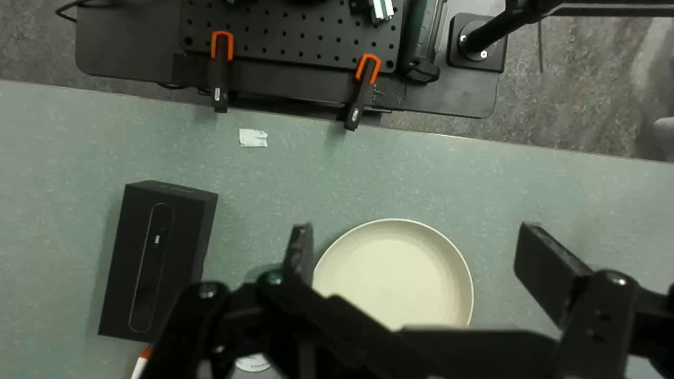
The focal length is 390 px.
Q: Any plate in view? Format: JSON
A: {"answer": true}
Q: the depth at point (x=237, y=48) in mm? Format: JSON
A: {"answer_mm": 548}
